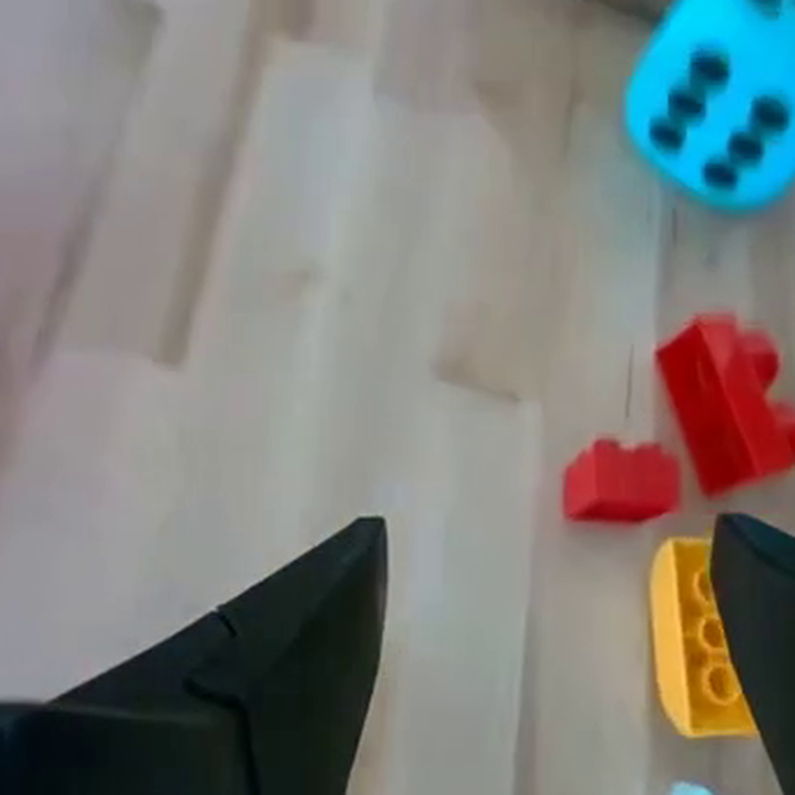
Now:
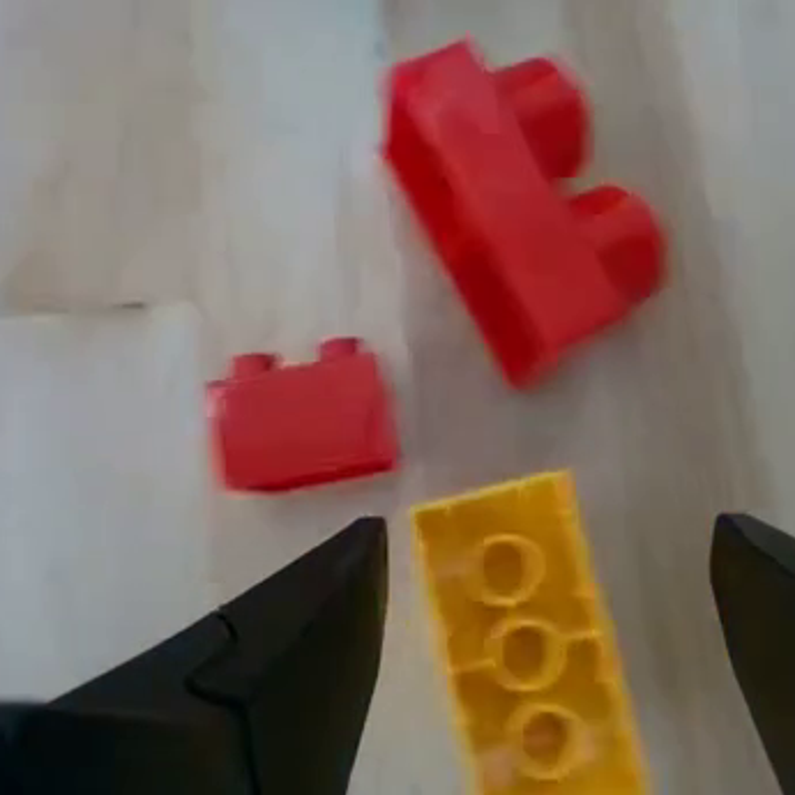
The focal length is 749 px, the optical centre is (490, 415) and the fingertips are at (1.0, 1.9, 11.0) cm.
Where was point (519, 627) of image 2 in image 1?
[712, 619]
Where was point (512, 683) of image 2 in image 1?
[708, 647]
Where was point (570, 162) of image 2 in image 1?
[766, 383]
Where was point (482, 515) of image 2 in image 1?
[701, 554]
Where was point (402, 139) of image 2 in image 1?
[676, 350]
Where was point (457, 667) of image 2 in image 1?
[683, 633]
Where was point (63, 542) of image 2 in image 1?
[457, 521]
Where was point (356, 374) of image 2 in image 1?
[661, 463]
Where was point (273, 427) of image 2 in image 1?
[618, 479]
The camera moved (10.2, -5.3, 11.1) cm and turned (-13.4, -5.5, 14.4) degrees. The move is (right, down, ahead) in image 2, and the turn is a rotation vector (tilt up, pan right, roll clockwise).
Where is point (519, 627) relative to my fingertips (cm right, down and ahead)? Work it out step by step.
In image 1: (712, 619)
Lens distortion: small
Corrected for the turn = (712, 619) rotated by (13.4, 5.5, -14.4) degrees = (808, 374)
Parallax in x = 808 - 519 = 289 px
Pixels from centre = 808 - 490 = 318 px
Depth = (focal length · move right - pixels from centre · move ahead) / parallax = (749 · 10.2 - 318 · 11.1) / 289 = (7639.8 - 3529.8) / 289 = 4110 / 289 = 14.2 cm
Right of the camera = (x - centre x) · depth / focal length = (519 - 490) · 14.2 / 749 = 0.5 cm
Down from the camera = (y - centre y) · depth / focal length = (627 - 415) · 14.2 / 749 = 4.0 cm
Offset = (right, down, depth) - fingertips = (0.5, 4.0, 14.2) - (1.0, 1.9, 11.0) = (-0.5, 2.1, 3.2) cm
Would the fingertips close on that exact spot? no
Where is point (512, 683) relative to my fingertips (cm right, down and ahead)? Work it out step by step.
In image 1: (708, 647)
Lens distortion: small
Corrected for the turn = (708, 647) rotated by (13.4, 5.5, -14.4) degrees = (809, 402)
Parallax in x = 809 - 512 = 297 px
Pixels from centre = 809 - 490 = 319 px
Depth = (focal length · move right - pixels from centre · move ahead) / parallax = (749 · 10.2 - 319 · 11.1) / 297 = (7639.8 - 3540.9) / 297 = 4098.9 / 297 = 13.8 cm
Right of the camera = (x - centre x) · depth / focal length = (512 - 490) · 13.8 / 749 = 0.4 cm
Down from the camera = (y - centre y) · depth / focal length = (683 - 415) · 13.8 / 749 = 4.9 cm
Offset = (right, down, depth) - fingertips = (0.4, 4.9, 13.8) - (1.0, 1.9, 11.0) = (-0.6, 3.0, 2.8) cm
Would the fingertips close on that exact spot? no
